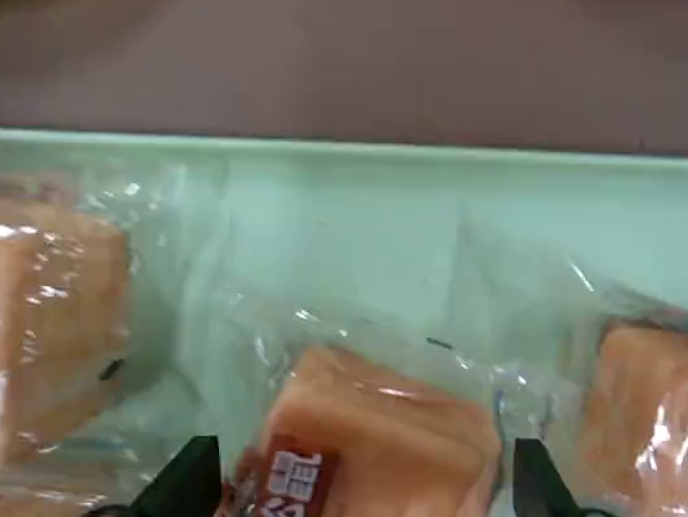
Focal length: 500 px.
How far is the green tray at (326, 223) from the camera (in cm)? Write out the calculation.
True size ≈ 5.9 cm
Opposite edges: (390, 317), (398, 147)
Apparent size = sqrt((398 - 390)^2 + (317 - 147)^2) = 170 px
Depth = focal length * true size / apparent size = 500 * 5.9 / 170 = 17.4 cm
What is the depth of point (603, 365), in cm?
16.9
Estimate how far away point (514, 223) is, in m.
0.175
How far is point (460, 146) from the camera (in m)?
0.173
